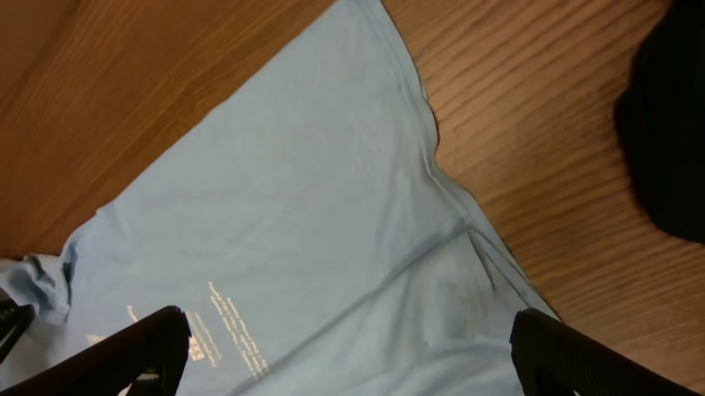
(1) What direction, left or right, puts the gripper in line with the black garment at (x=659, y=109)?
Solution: Right, no doubt.
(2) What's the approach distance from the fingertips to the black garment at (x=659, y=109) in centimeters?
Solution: 12.2 cm.
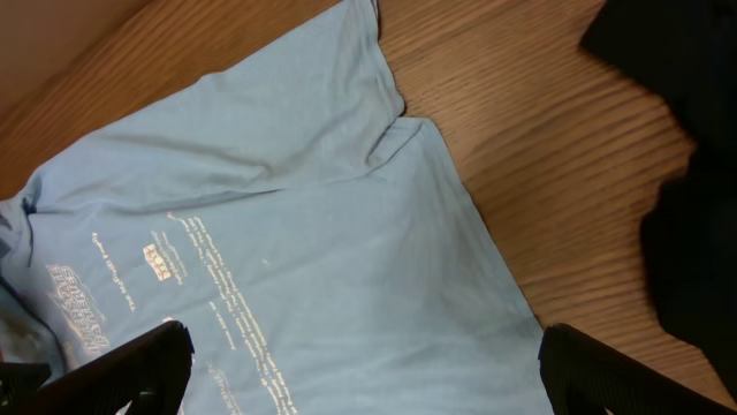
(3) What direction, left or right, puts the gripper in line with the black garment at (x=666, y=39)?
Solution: Right, no doubt.
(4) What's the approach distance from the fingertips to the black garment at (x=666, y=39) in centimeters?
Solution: 20.1 cm.
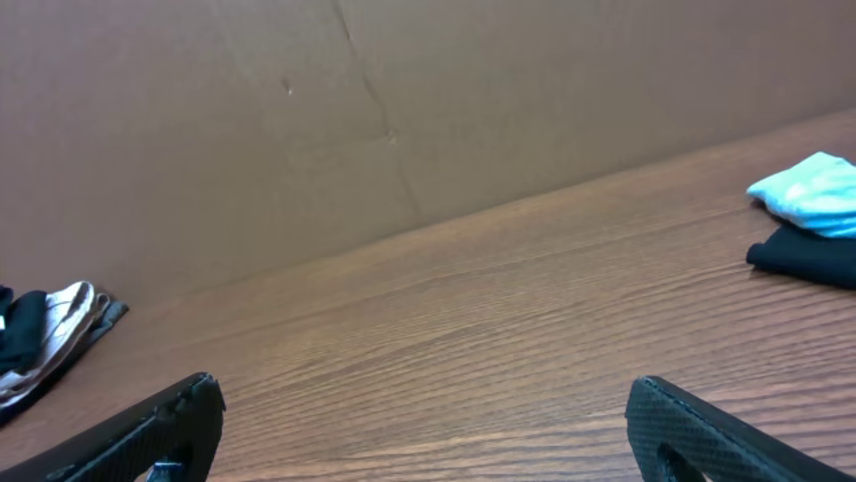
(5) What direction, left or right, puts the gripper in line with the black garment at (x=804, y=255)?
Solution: Right, no doubt.
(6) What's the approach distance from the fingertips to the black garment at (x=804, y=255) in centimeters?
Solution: 22.1 cm.
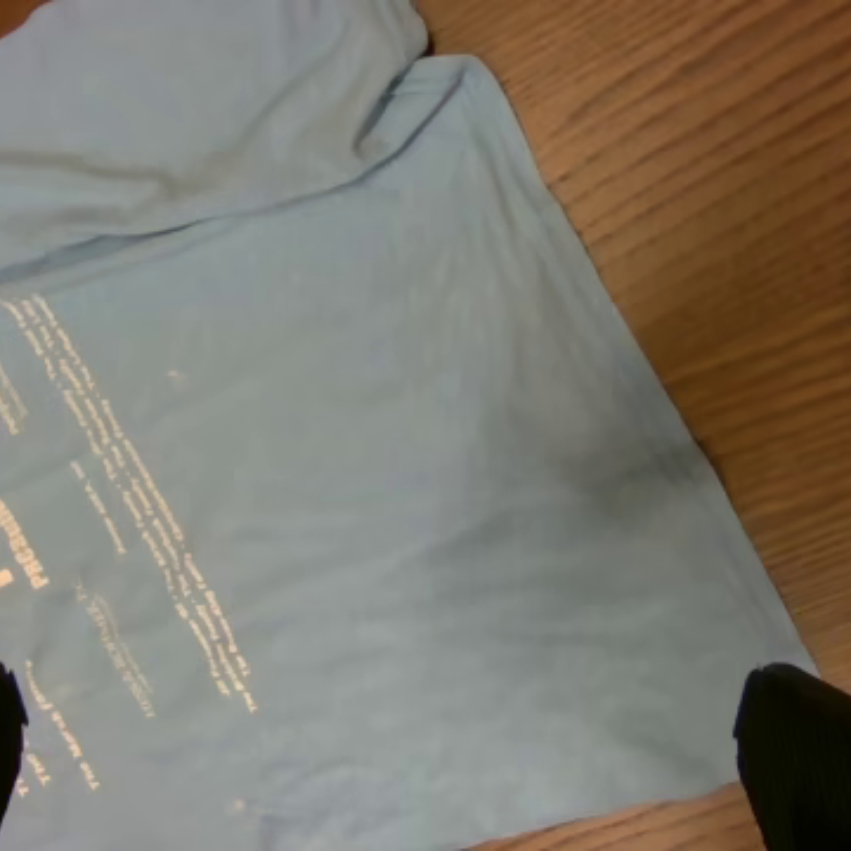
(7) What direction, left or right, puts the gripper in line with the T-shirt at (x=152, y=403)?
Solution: Left, no doubt.
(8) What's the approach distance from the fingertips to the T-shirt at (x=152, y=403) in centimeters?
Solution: 28.7 cm.
